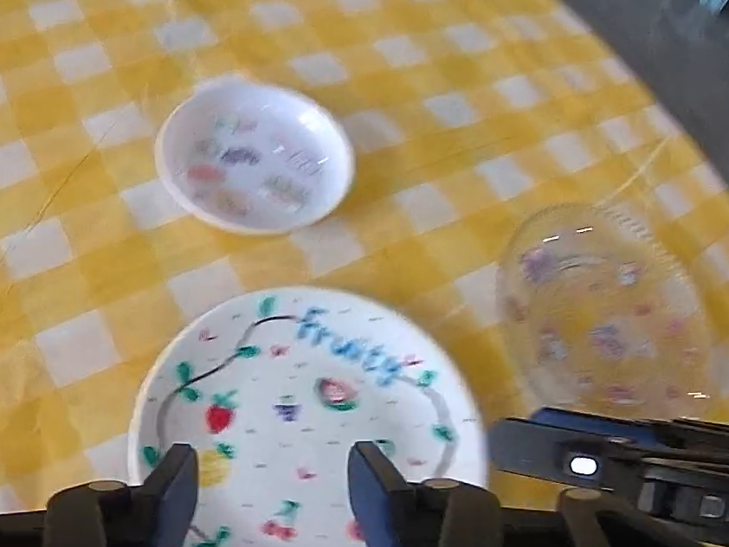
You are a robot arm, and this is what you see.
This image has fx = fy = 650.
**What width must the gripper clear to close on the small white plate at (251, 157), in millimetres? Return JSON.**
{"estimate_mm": 100}

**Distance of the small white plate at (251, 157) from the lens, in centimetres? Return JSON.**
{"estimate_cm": 32.7}

